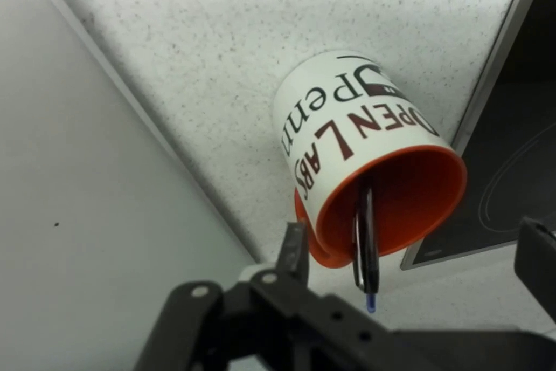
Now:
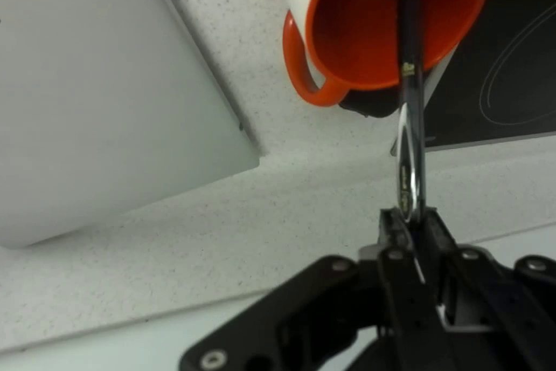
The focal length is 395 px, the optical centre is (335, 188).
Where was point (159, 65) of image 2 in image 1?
[187, 234]
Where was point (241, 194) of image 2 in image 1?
hidden
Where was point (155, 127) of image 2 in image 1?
[182, 281]
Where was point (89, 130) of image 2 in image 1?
[123, 291]
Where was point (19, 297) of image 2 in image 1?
out of view
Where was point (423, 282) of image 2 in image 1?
on the gripper
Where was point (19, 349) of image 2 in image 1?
out of view
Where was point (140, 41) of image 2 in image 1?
[172, 219]
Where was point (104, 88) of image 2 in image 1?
[139, 258]
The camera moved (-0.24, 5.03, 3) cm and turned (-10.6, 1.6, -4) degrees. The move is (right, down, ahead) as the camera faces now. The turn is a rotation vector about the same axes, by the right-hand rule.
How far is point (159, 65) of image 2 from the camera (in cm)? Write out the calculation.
Same point in image 1: (187, 234)
Lens distortion: small
Without the rotation = (187, 234) rotated by (10.6, -1.6, 4) degrees = (174, 150)
Parallax in y = 150 − 65 = 85 px
Pixels from centre = 150 − 188 = -38 px
Depth = (focal length × move down − pixels from centre × move ahead) / parallax = (395 × 5.03 − (-38) × 3) / 85 = (1986.85 − (-114)) / 85 = 2100.85 / 85 = 24.7 cm
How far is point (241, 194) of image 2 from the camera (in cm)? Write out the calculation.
Same point in image 1: hidden, so can't triangulate
Estimated depth ≈ 42.8 cm
